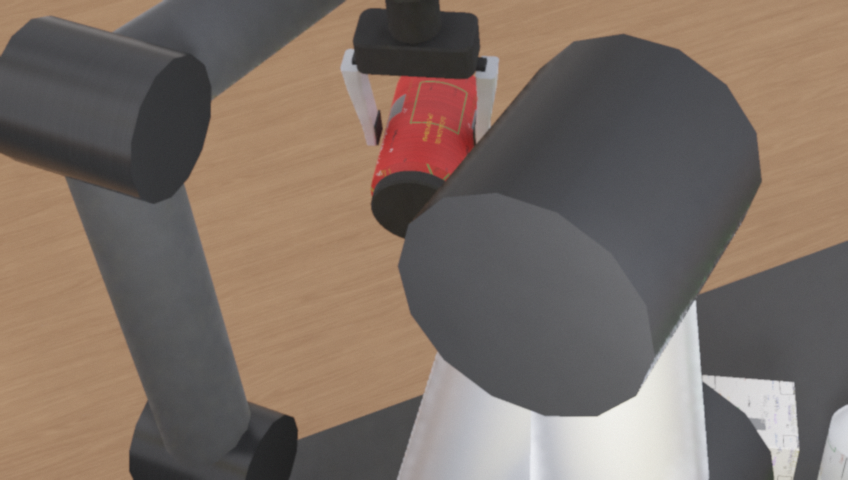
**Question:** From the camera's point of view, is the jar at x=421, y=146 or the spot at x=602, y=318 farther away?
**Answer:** jar at x=421, y=146

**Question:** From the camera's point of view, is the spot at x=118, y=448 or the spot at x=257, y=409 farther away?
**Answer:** spot at x=118, y=448

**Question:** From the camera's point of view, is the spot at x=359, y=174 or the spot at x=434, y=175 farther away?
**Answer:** spot at x=359, y=174

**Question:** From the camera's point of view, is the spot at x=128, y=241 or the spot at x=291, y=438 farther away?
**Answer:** spot at x=291, y=438

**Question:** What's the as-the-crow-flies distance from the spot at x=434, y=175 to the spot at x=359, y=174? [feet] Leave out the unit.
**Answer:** 4.0

